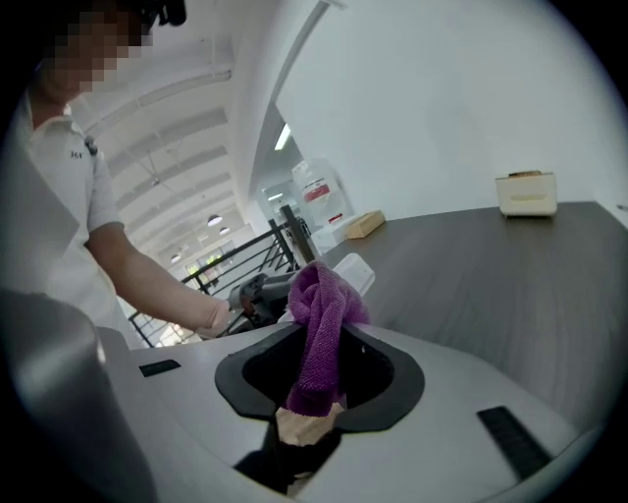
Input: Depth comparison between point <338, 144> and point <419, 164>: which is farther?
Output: point <338, 144>
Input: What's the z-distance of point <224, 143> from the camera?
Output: 2.907 meters
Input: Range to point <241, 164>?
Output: 2.690 meters
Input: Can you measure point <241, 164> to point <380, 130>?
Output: 3.108 meters
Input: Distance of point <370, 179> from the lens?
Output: 0.806 meters
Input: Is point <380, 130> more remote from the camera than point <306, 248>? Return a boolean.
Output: false
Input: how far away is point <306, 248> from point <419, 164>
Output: 2.054 meters
